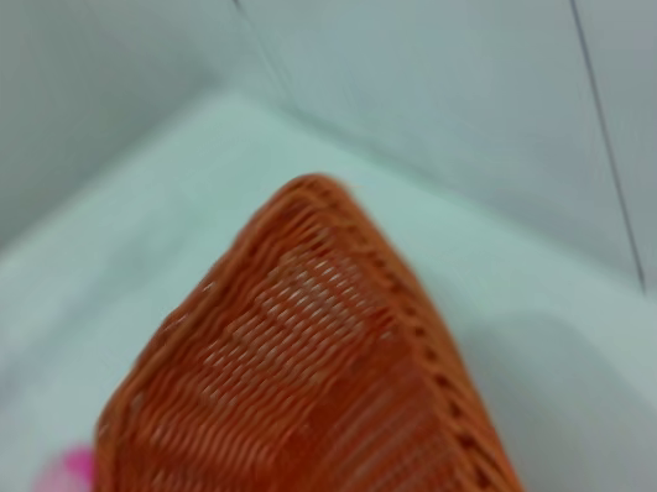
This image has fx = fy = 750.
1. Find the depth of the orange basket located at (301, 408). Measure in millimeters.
Seen from the camera, the orange basket located at (301, 408) lies at a depth of 480 millimeters.
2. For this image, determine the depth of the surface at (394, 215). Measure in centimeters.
Along the camera's viewing axis, the surface at (394, 215) is 57.7 centimeters out.
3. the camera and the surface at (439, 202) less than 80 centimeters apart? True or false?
True
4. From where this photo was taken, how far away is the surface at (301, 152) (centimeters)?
The distance between the lens and the surface at (301, 152) is 69.4 centimeters.
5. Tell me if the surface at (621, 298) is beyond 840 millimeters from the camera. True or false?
False
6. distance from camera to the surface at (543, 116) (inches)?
The estimated depth of the surface at (543, 116) from the camera is 15.2 inches.
